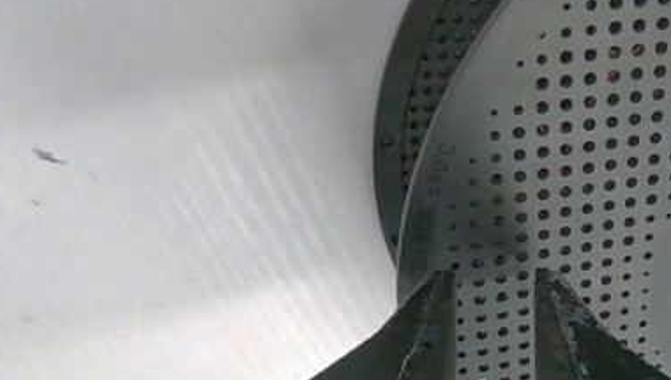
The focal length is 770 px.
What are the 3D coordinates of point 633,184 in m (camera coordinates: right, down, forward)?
(0.064, -0.001, 0.152)

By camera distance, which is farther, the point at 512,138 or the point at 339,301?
the point at 339,301

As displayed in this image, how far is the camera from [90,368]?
0.804 ft

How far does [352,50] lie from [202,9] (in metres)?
0.039

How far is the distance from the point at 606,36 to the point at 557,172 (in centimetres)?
3.0

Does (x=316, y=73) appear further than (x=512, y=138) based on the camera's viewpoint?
Yes

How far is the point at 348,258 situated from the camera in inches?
9.16

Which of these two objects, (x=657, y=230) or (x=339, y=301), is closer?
(x=657, y=230)

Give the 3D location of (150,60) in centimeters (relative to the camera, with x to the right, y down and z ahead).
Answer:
(-4.6, -3.3, 20.8)

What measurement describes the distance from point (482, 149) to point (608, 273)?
4.3 cm

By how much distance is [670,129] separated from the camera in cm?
14.5

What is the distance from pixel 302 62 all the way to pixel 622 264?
101mm

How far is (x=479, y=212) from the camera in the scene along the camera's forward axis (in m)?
0.155

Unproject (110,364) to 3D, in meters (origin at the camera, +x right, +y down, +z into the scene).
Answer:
(-0.066, 0.053, 0.244)

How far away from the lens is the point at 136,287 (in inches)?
9.20

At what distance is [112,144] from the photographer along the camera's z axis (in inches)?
8.50

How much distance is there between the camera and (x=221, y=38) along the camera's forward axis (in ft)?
0.675

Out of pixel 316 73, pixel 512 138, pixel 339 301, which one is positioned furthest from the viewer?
pixel 339 301

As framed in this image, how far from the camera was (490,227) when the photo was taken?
156 millimetres

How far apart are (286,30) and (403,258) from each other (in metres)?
0.077

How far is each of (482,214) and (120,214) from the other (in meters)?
0.112

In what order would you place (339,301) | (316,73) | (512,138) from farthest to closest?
(339,301)
(316,73)
(512,138)

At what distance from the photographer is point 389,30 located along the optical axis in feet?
0.674
